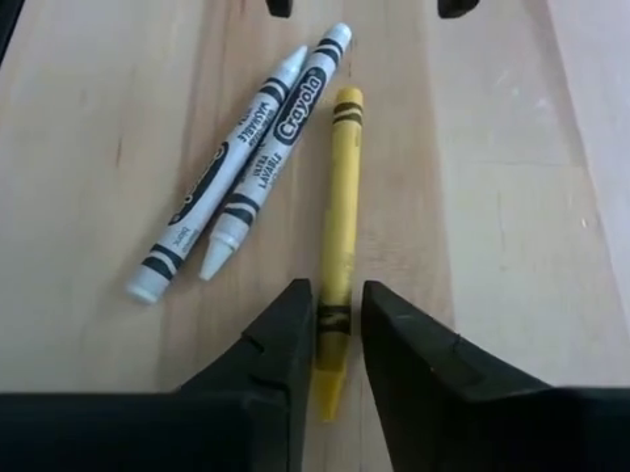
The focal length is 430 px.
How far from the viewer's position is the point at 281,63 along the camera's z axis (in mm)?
132

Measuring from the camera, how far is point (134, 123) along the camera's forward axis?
12.8 centimetres

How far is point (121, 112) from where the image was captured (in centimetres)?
12.9

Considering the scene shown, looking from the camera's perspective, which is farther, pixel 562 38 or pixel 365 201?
pixel 562 38

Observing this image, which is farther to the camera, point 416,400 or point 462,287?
point 462,287

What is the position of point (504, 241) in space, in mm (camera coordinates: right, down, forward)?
(53, 2, 121)

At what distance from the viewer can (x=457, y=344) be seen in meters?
0.073

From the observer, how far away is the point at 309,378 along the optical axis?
100mm

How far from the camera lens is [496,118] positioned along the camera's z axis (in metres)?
0.136

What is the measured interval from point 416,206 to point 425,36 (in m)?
0.066

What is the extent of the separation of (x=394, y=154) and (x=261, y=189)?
1.67 inches

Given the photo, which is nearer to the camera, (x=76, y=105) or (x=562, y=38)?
(x=76, y=105)

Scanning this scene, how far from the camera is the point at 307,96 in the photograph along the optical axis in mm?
127

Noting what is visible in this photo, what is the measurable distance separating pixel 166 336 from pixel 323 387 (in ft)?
0.135

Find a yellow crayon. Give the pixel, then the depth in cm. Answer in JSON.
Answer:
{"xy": [340, 197], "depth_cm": 11.6}

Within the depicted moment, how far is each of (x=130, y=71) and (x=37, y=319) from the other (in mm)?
81

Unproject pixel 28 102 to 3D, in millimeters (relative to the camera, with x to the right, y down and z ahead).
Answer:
(-89, -41, 129)

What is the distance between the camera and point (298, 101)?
0.126 m
